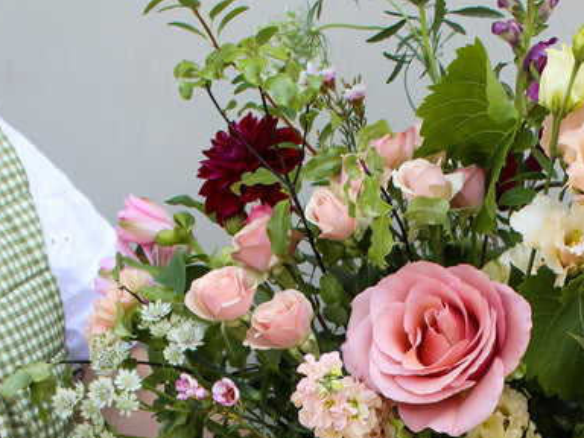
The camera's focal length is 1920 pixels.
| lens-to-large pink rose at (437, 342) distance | 1.24 meters |
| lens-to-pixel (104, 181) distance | 1.83 meters |
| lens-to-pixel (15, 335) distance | 1.52 meters |
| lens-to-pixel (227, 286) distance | 1.27 meters |
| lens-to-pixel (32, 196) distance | 1.57 meters |
